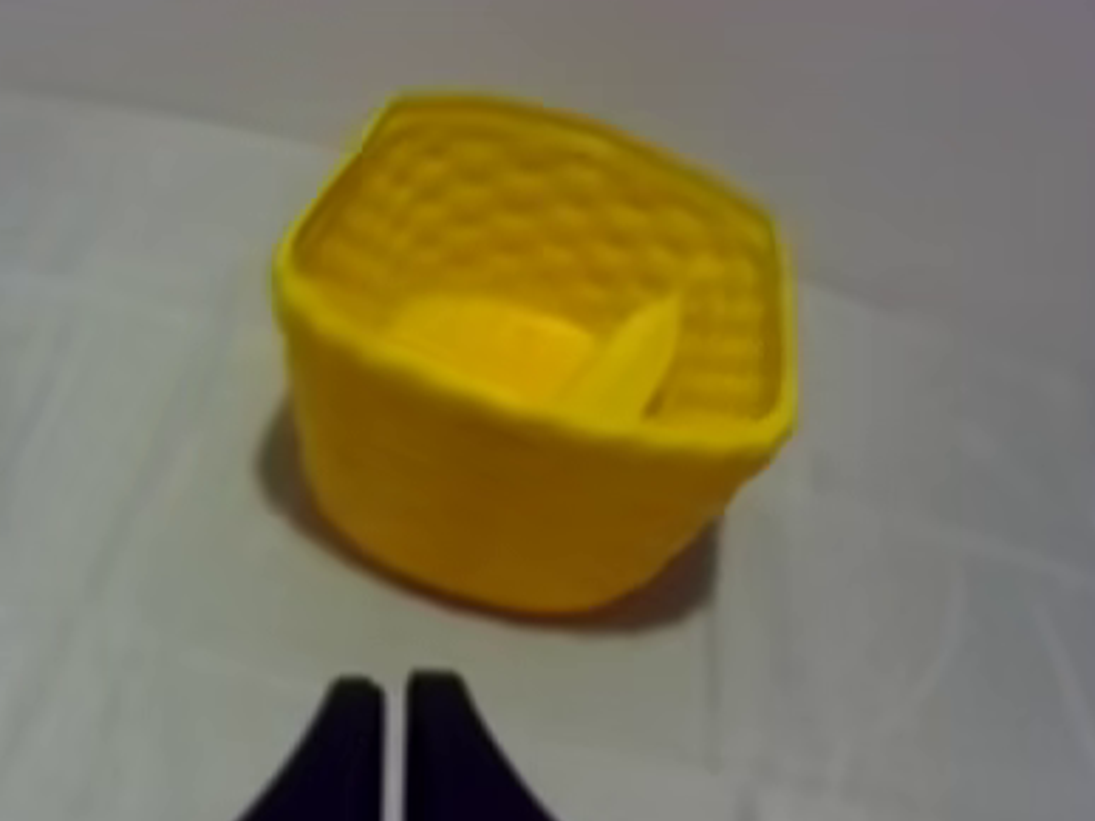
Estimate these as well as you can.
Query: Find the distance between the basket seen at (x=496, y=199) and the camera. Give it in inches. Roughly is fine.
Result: Looks like 19 inches.
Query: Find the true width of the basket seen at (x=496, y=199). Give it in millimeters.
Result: Maybe 175 millimeters.
